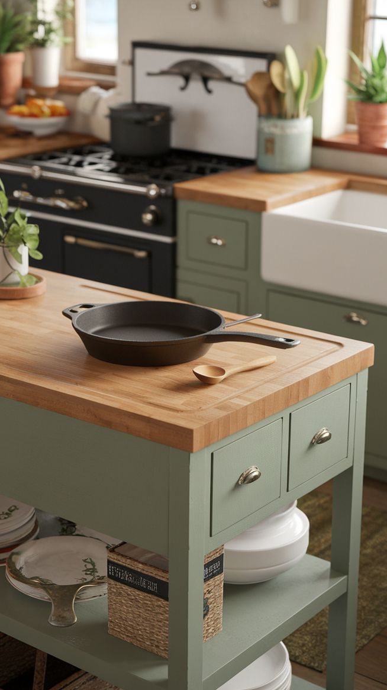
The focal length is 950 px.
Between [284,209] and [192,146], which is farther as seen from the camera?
[192,146]

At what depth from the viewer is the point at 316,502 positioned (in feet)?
10.8

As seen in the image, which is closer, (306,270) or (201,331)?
(201,331)

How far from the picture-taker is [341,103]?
4110mm

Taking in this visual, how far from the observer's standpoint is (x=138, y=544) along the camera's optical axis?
1663 millimetres

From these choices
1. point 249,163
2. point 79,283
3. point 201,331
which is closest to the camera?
point 201,331

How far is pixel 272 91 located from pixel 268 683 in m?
2.59

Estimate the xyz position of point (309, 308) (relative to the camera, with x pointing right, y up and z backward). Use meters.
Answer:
(0.42, 0.13, -3.41)

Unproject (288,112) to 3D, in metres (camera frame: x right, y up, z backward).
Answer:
(0.39, 0.95, -3.87)

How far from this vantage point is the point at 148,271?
3.79 m

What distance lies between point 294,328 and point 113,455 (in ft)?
1.88

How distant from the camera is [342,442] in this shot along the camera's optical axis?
6.38 feet

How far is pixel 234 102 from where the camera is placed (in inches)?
166

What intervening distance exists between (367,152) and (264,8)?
30.4 inches

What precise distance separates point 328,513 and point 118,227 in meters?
1.45

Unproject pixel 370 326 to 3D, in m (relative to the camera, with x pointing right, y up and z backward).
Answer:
(0.61, 0.06, -3.28)

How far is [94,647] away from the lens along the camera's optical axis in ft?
5.89

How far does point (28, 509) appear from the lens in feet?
7.21

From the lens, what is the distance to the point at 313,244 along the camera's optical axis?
333 centimetres

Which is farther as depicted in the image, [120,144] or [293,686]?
[120,144]

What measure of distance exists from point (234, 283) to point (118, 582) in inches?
76.7

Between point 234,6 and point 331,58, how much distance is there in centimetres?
50

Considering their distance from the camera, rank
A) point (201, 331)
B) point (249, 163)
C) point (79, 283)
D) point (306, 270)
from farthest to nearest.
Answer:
1. point (249, 163)
2. point (306, 270)
3. point (79, 283)
4. point (201, 331)
